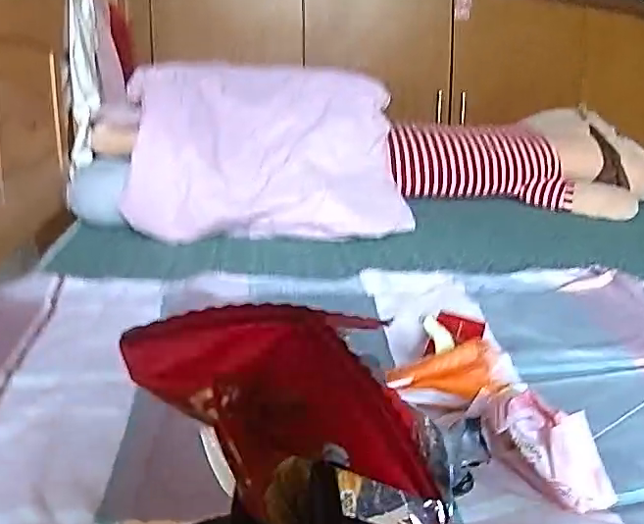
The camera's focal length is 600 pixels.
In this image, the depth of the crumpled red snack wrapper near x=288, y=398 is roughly 4.4 in.
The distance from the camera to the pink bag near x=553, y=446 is 17.0 in.
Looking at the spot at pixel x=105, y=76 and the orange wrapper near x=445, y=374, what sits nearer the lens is the orange wrapper near x=445, y=374.
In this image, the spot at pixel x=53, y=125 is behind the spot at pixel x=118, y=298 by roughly 10.8 in.
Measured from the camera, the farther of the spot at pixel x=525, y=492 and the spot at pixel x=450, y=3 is the spot at pixel x=450, y=3.
